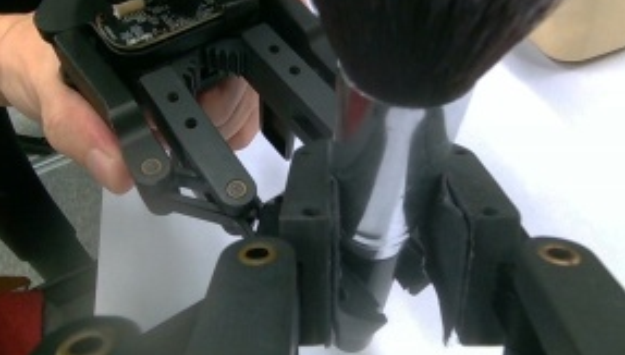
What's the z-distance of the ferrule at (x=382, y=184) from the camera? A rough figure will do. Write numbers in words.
eight centimetres
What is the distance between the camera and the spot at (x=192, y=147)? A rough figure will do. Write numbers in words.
thirteen centimetres
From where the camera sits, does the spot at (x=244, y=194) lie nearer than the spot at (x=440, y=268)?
no
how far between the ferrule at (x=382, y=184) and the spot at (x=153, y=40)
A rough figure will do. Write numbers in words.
nine centimetres
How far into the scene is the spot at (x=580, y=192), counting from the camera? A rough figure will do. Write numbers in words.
twenty-three centimetres
